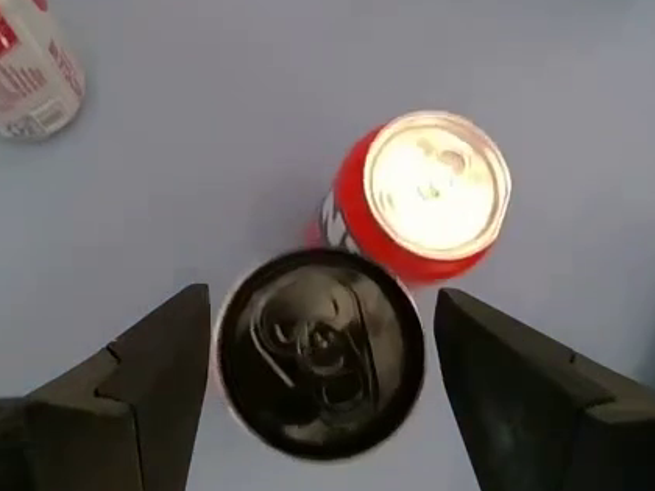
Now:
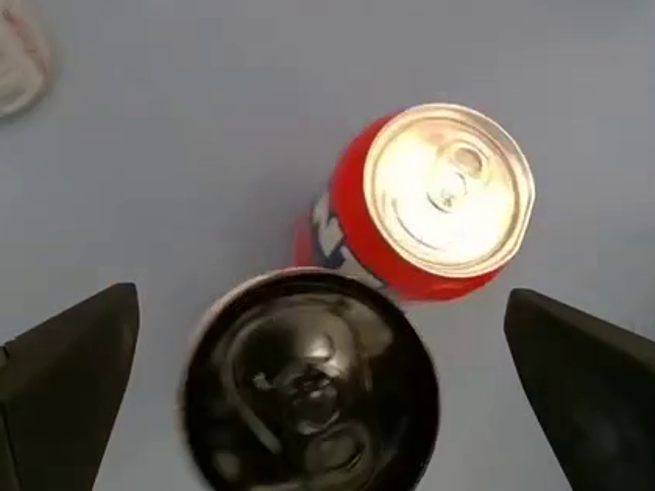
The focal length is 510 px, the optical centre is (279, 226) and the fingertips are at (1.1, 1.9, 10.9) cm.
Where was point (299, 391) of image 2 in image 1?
[312, 342]
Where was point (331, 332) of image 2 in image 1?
[336, 296]
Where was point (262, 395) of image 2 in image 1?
[284, 345]
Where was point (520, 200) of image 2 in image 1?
[498, 192]
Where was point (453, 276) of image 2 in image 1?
[441, 259]
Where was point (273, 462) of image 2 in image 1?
[294, 399]
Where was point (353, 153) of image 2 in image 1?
[353, 158]
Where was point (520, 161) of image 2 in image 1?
[498, 160]
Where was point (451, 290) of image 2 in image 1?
[440, 271]
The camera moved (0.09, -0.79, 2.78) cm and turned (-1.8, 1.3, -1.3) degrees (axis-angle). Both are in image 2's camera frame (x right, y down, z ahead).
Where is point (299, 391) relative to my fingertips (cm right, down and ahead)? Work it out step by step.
Match in image 1: (312, 342)
Lens distortion: small
Corrected for the turn = (312, 342) rotated by (1.8, -1.3, 1.3) degrees = (298, 326)
Shift in y = 326 - 391 = -65 px
Pixels from centre = 326 - 226 = 100 px
Depth = (focal length * move down - pixels from centre * move ahead) / shift = (510 * (-0.79) - 100 * 2.78) / (-65) = (-402.9 - 278) / (-65) = -680.9 / (-65) = 10.5 cm
Right of the camera = (x - centre x) * depth / focal length = (299 - 279) * 10.5 / 510 = 0.4 cm
Down from the camera = (y - centre y) * depth / focal length = (391 - 226) * 10.5 / 510 = 3.4 cm
From the fingertips = (right, down, depth) - fingertips = (0.4, 3.4, 10.5) - (1.1, 1.9, 10.9) = (-0.7, 1.5, -0.4) cm
Would closing now pinch that exact spot? maybe
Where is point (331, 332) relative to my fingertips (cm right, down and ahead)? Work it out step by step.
Match in image 1: (336, 296)
Lens distortion: small
Corrected for the turn = (336, 296) rotated by (1.8, -1.3, 1.3) degrees = (323, 281)
Shift in y = 281 - 332 = -51 px
Pixels from centre = 281 - 226 = 55 px
Depth = (focal length * move down - pixels from centre * move ahead) / shift = (510 * (-0.79) - 55 * 2.78) / (-51) = (-402.9 - 152.9) / (-51) = -555.8 / (-51) = 10.9 cm
Right of the camera = (x - centre x) * depth / focal length = (331 - 279) * 10.9 / 510 = 1.1 cm
Down from the camera = (y - centre y) * depth / focal length = (332 - 226) * 10.9 / 510 = 2.3 cm
From the fingertips = (right, down, depth) - fingertips = (1.1, 2.3, 10.9) - (1.1, 1.9, 10.9) = (0.0, 0.4, 0.0) cm
Would closing now pinch that exact spot? yes
